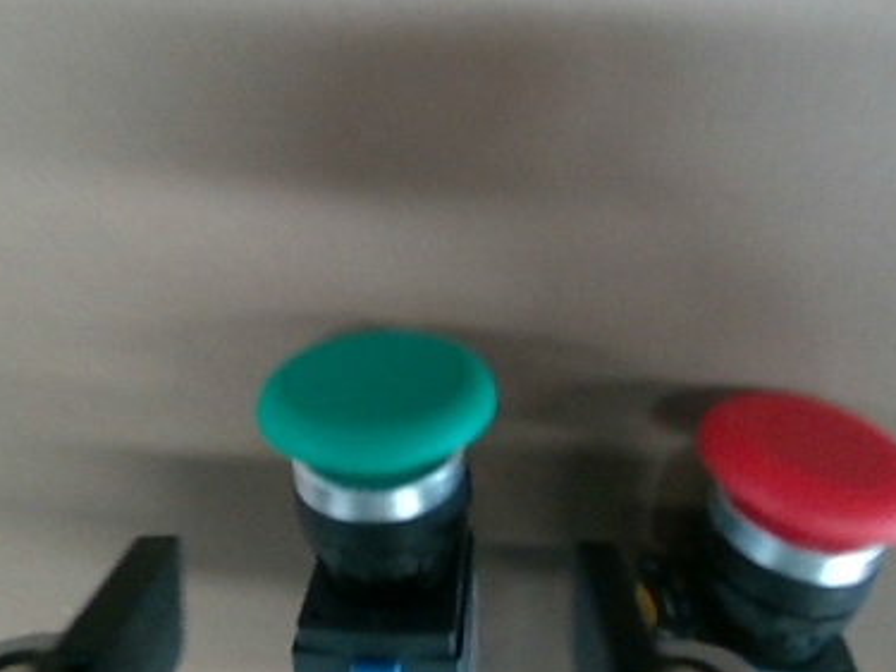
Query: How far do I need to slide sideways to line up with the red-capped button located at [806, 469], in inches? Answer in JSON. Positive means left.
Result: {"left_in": -2.8}
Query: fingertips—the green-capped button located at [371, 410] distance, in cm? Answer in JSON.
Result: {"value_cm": 3.8}
